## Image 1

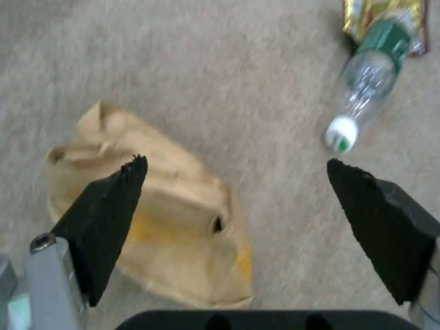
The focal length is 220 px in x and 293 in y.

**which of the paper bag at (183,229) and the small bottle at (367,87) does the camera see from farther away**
The small bottle

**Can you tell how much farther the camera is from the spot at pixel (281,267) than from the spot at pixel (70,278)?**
Approximately 16.8 centimeters

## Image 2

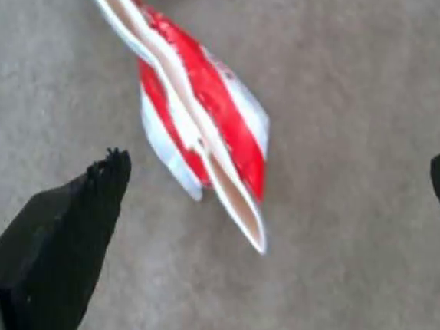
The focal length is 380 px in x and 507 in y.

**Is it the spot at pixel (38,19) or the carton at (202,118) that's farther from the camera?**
The spot at pixel (38,19)

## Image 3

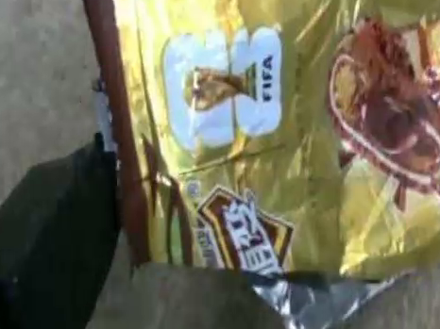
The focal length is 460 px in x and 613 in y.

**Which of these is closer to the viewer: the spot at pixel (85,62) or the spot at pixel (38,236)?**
The spot at pixel (38,236)

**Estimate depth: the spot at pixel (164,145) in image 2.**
Approximately 29.8 centimeters

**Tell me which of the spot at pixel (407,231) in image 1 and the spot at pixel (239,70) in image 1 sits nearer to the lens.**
The spot at pixel (407,231) in image 1

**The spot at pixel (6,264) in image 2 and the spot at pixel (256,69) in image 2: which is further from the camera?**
The spot at pixel (256,69) in image 2

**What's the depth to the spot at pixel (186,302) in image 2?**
Approximately 31.2 centimeters

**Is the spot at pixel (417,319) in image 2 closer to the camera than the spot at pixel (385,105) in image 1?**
Yes

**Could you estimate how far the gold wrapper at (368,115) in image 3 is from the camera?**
Approximately 11.9 centimeters

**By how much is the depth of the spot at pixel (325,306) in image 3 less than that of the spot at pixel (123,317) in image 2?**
19.6 centimeters

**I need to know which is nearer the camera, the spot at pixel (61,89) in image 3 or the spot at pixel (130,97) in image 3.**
The spot at pixel (130,97) in image 3

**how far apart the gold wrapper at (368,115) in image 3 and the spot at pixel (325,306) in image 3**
Approximately 4.0 centimeters

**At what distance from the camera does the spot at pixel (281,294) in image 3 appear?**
Approximately 12.0 centimeters

